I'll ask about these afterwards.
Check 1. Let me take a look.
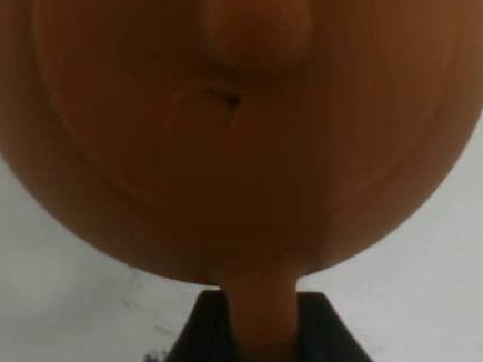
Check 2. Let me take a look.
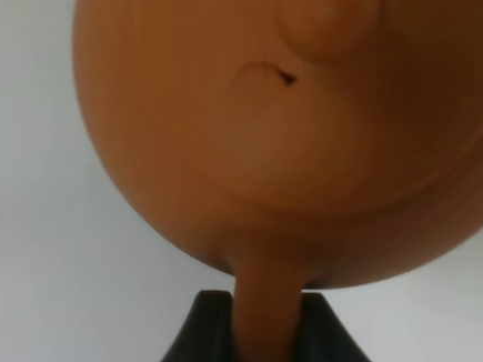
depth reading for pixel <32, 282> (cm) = 30.9
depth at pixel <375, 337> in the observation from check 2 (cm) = 29.2
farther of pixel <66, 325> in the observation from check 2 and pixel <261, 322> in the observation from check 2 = pixel <66, 325> in the observation from check 2
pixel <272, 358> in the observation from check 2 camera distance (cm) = 9.8
